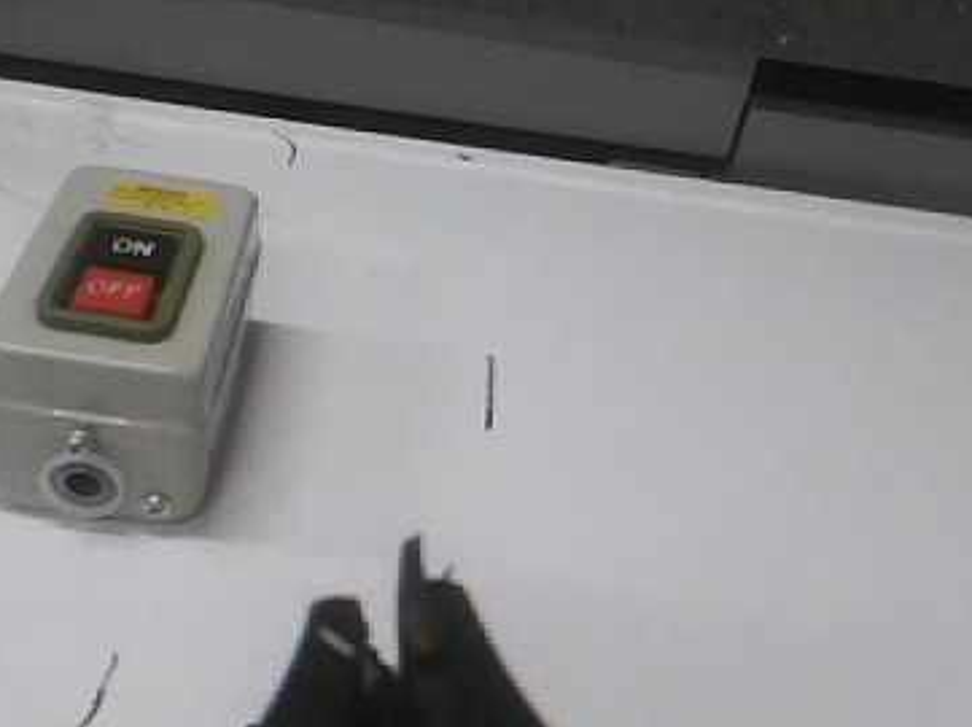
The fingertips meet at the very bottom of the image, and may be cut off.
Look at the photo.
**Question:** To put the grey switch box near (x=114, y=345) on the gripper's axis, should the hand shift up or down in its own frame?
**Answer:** down

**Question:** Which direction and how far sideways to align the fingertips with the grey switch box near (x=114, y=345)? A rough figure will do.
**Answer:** left 6 cm

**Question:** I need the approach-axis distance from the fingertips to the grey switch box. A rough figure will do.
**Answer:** 19 cm

